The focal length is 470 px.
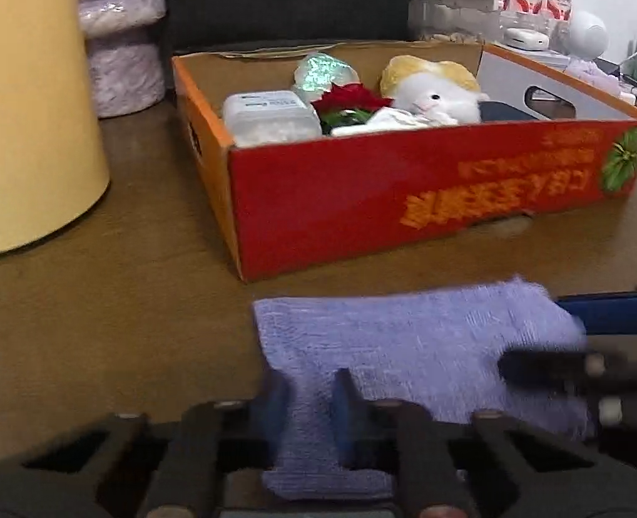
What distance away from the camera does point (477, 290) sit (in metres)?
0.206

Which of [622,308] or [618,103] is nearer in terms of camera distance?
[622,308]

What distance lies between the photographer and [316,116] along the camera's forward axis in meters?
0.316

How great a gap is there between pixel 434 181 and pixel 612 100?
0.223 metres

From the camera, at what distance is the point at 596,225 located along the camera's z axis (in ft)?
0.910

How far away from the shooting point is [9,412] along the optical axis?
0.507ft

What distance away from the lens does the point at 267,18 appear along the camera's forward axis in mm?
423

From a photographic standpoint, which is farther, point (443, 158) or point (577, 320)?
point (443, 158)

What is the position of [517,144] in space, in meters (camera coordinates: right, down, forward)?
(0.110, -0.064, 0.236)

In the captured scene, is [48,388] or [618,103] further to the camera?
[618,103]

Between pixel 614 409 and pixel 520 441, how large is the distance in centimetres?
5.8

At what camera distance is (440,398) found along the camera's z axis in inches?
6.20

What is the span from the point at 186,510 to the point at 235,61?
0.376m

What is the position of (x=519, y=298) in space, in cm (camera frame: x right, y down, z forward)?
(9.1, 1.7, 19.7)

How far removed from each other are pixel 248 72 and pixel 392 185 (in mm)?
223

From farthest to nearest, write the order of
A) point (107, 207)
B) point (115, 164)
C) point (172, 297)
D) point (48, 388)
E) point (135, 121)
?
point (135, 121), point (115, 164), point (107, 207), point (172, 297), point (48, 388)

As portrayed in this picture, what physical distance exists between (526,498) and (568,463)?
19 millimetres

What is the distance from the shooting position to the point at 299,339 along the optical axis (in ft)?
0.601

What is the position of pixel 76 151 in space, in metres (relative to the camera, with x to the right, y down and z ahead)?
(-0.151, -0.068, 0.258)

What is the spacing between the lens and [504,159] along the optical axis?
23.9 cm

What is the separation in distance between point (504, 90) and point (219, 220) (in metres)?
0.338

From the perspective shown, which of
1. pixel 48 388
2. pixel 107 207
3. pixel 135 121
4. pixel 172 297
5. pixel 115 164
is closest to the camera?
pixel 48 388

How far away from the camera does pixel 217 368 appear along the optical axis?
0.593ft
